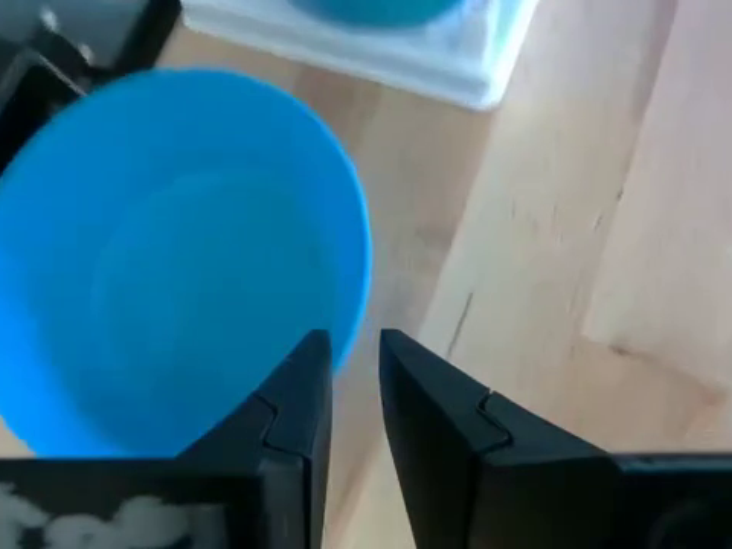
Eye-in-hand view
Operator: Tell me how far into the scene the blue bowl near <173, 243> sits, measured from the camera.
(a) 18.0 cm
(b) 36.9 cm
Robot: a
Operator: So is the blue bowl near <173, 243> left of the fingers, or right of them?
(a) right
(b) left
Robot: b
